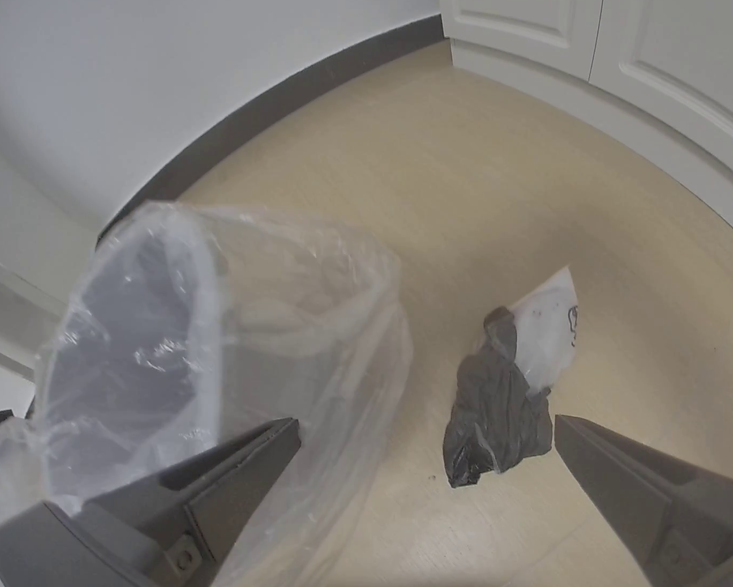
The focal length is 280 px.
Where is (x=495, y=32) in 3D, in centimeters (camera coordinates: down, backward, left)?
(-53.1, -38.3, -23.3)

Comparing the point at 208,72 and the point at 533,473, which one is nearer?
the point at 533,473

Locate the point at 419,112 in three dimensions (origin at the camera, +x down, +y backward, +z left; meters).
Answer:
(-0.383, -0.515, -0.100)

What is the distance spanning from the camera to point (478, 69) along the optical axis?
1.700 ft

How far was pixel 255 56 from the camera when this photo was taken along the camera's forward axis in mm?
543

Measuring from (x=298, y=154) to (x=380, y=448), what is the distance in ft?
1.908

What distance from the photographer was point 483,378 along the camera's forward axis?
185 mm

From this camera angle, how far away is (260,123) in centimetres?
67.9

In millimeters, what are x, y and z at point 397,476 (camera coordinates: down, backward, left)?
(191, -259, -26)

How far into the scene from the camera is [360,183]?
1.525ft

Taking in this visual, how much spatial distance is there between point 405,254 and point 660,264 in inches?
13.95

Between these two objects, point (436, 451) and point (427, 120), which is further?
point (427, 120)

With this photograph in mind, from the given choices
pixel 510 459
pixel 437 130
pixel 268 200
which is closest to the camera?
pixel 510 459

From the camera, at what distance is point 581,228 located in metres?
0.297

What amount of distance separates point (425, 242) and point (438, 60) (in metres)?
0.650

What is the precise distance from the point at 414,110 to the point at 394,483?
2.149ft

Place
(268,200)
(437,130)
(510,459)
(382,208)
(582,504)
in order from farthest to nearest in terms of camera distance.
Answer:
(268,200)
(437,130)
(382,208)
(582,504)
(510,459)

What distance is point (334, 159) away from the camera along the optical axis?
524 mm

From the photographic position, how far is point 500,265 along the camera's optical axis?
317mm

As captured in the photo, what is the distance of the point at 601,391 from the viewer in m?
0.216

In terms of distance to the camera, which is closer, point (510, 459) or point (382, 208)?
point (510, 459)

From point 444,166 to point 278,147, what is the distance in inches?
16.68

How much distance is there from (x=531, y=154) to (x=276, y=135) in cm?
61.3
